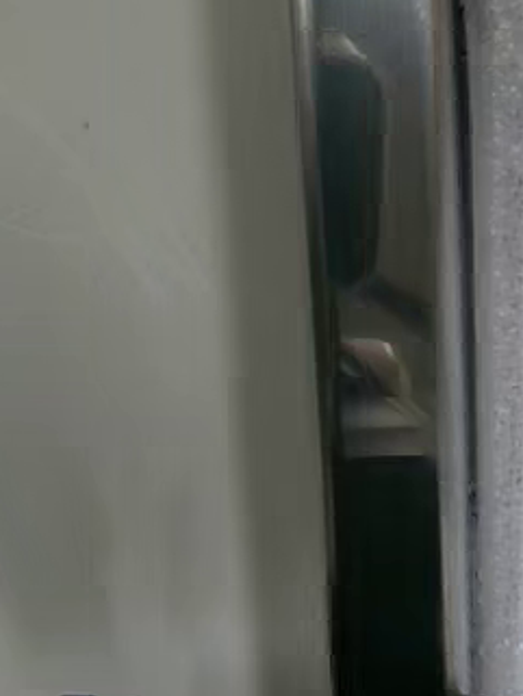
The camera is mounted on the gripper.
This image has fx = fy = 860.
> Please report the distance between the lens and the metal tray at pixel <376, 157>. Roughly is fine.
About 3 in.
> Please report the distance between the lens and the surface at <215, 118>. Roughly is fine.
About 4 in.
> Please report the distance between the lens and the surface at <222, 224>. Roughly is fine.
About 4 in.
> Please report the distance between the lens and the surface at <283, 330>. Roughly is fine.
About 4 in.
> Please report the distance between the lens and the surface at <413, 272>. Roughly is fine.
About 3 in.
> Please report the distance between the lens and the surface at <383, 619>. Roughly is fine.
About 3 in.
